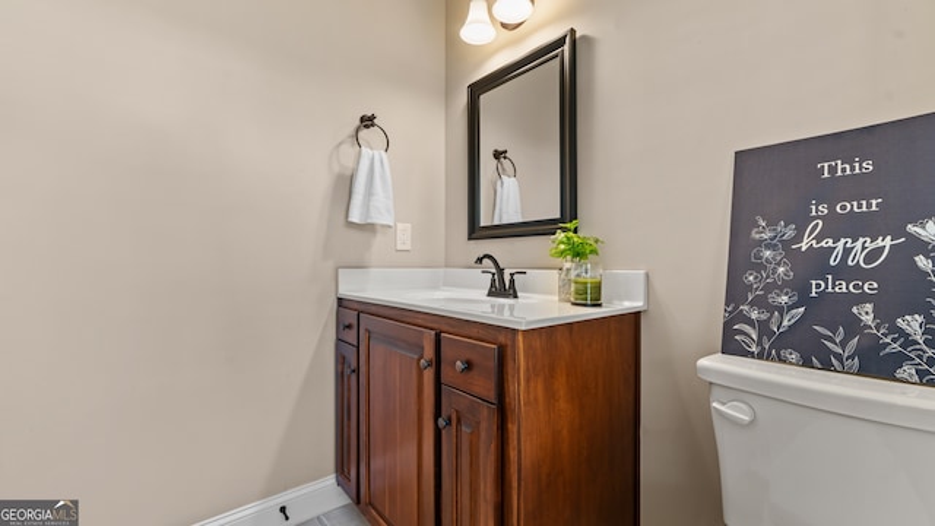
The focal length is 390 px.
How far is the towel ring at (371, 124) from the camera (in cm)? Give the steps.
Opposite edges: (360, 115), (389, 151)
Actual size ≈ 20.5 cm
Size in the image = sqrt((389 - 360)^2 + (151 - 115)^2) = 46 px
Depth = focal length * actual size / size in the image = 390 * 20.5 / 46 = 173.8 cm
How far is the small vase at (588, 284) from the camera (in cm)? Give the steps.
Opposite edges: (585, 261), (585, 306)
Actual size ≈ 14.5 cm
Size in the image = 306 - 261 = 45 px
Depth = focal length * actual size / size in the image = 390 * 14.5 / 45 = 125.7 cm
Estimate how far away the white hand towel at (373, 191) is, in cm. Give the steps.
Opposite edges: (376, 149), (370, 224)
Actual size ≈ 32.7 cm
Size in the image = sqrt((376 - 370)^2 + (224 - 149)^2) = 75 px
Depth = focal length * actual size / size in the image = 390 * 32.7 / 75 = 170.0 cm
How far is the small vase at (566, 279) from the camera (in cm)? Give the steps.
Opposite edges: (567, 261), (564, 302)
Actual size ≈ 13.9 cm
Size in the image = sqrt((567 - 564)^2 + (302 - 261)^2) = 41 px
Depth = focal length * actual size / size in the image = 390 * 13.9 / 41 = 132.2 cm
